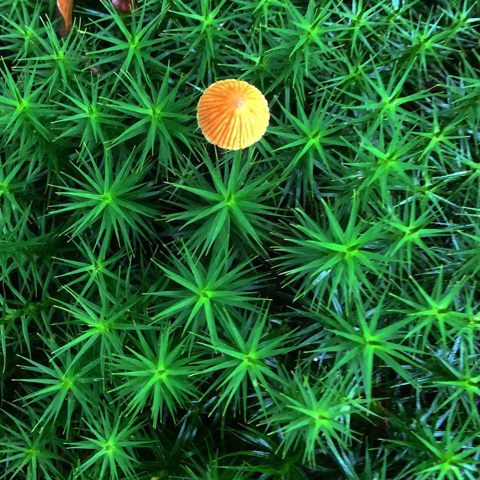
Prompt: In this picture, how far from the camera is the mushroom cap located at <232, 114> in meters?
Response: Somewhere near 0.095 meters.

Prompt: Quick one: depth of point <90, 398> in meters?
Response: 0.102 meters.

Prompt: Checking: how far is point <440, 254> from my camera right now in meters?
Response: I'd say 0.103 meters.

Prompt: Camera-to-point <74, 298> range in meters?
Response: It's roughly 0.108 meters from the lens.

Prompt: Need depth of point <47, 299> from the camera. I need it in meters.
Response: It's 0.109 meters away.

